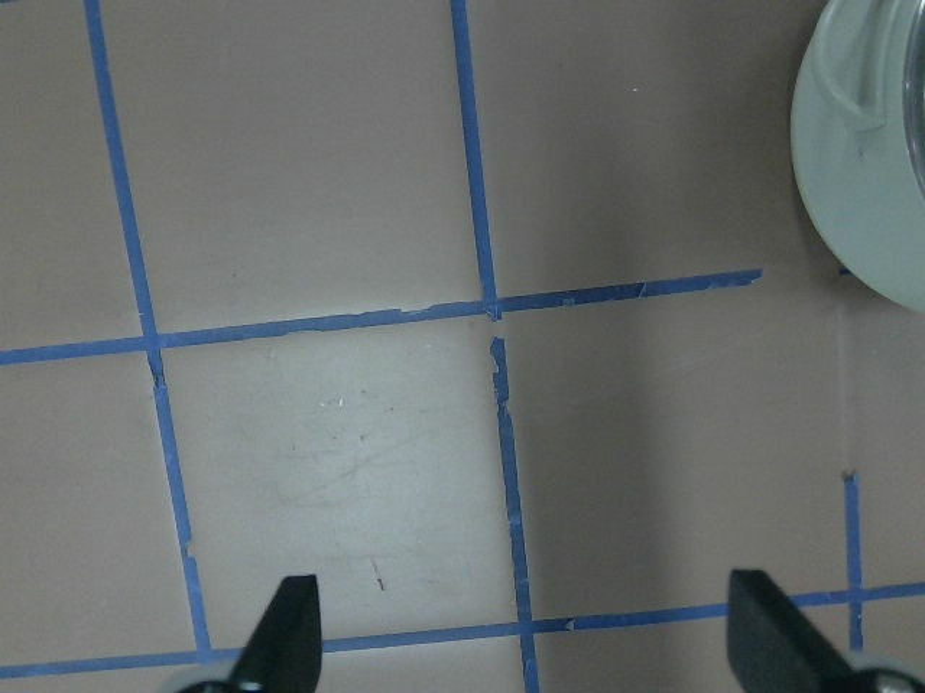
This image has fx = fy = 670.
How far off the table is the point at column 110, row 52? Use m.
Its height is 0.000 meters.
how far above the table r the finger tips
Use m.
I'd estimate 0.305 meters.
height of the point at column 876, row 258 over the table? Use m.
Its height is 0.035 meters.
